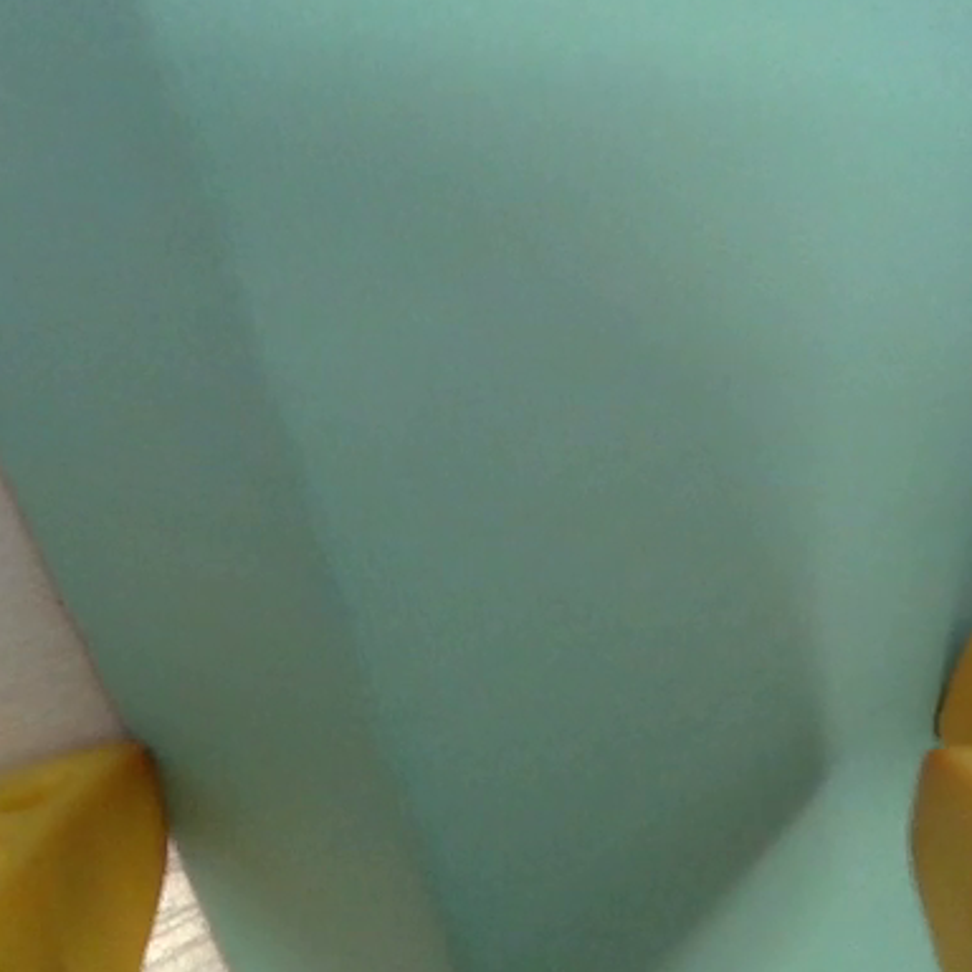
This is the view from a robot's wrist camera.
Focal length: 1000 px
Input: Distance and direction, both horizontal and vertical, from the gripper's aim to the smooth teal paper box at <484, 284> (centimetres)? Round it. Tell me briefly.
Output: Roughly 1cm left and 5cm up.
